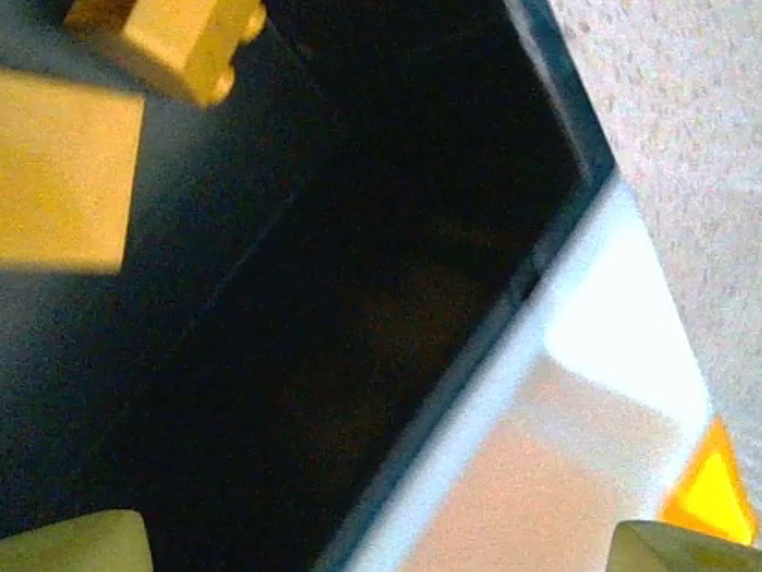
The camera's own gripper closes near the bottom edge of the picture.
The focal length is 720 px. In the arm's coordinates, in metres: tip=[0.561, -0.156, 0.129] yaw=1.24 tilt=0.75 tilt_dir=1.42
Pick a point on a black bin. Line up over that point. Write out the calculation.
Black bin: pixel (238, 310)
Spot straight below the gripper: (79, 325)
Offset right in the image ≈ 0.036 m
Offset up in the image ≈ -0.003 m
Image right, in the arm's axes = (cos(yaw), sin(yaw)) = (cos(1.24), sin(1.24)) = (0.325, 0.946)
Image up, in the arm's axes = (-sin(yaw), cos(yaw)) = (-0.946, 0.325)
Move = offset right × image right + offset up × image up = 0.036 × (0.325, 0.946) + (-0.003) × (-0.946, 0.325) = (0.015, 0.033) m
Target = tip + move = (0.561, -0.156) + (0.015, 0.033) = (0.576, -0.123) m
Distance to move = √(0.015² + 0.033²) = 0.036 m
Already lined up (within 0.02 m)? 0.036 ≥ 0.02, so no
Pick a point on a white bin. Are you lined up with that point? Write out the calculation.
White bin: pixel (589, 440)
Spot straight below the gripper: (79, 325)
Offset right in the image ≈ 0.144 m
Offset up in the image ≈ -0.067 m
Image right, in the arm's axes = (cos(yaw), sin(yaw)) = (cos(1.24), sin(1.24)) = (0.325, 0.946)
Image up, in the arm's axes = (-sin(yaw), cos(yaw)) = (-0.946, 0.325)
Move = offset right × image right + offset up × image up = 0.144 × (0.325, 0.946) + (-0.067) × (-0.946, 0.325) = (0.110, 0.114) m
Target = tip + move = (0.561, -0.156) + (0.110, 0.114) = (0.671, -0.042) m
Distance to move = √(0.110² + 0.114²) = 0.158 m
Lined up (within 0.02 m)? 0.158 ≥ 0.02, so no
